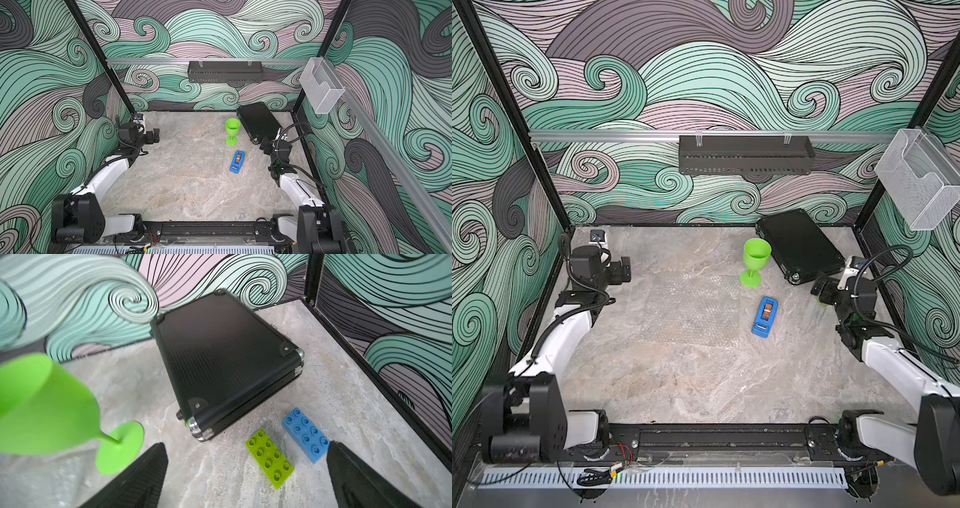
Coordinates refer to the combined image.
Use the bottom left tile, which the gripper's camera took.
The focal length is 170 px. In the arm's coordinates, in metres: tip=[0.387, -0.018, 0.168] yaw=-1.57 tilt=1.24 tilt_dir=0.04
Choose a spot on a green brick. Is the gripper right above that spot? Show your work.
Green brick: at (271, 459)
Going straight down, the gripper lands at: (258, 496)
Gap right in the picture ≈ 0.020 m
Gap up in the picture ≈ 0.034 m
Picture right, in the arm's axes = (cos(yaw), sin(yaw)) = (cos(-1.57), sin(-1.57)) = (0.001, -1.000)
Picture up, in the arm's axes = (-sin(yaw), cos(yaw)) = (1.000, 0.001)
Move = gap right × picture right + gap up × picture up = 0.020 × (0.001, -1.000) + 0.034 × (1.000, 0.001) = (0.034, -0.020) m
New position = tip + move = (0.387, -0.018) + (0.034, -0.020) = (0.421, -0.038) m
Length of the move = √(0.034² + (-0.020)²) = 0.039 m
Lined up (within 0.02 m)? 0.039 ≥ 0.02, so no
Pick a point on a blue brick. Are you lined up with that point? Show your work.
Blue brick: at (305, 435)
Going straight down, the gripper lands at: (258, 496)
Gap right in the picture ≈ 0.071 m
Gap up in the picture ≈ 0.061 m
Picture right, in the arm's axes = (cos(yaw), sin(yaw)) = (cos(-1.57), sin(-1.57)) = (0.001, -1.000)
Picture up, in the arm's axes = (-sin(yaw), cos(yaw)) = (1.000, 0.001)
Move = gap right × picture right + gap up × picture up = 0.071 × (0.001, -1.000) + 0.061 × (1.000, 0.001) = (0.061, -0.071) m
New position = tip + move = (0.387, -0.018) + (0.061, -0.071) = (0.448, -0.089) m
Length of the move = √(0.061² + (-0.071)²) = 0.094 m
Lined up (within 0.02 m)? 0.094 ≥ 0.02, so no
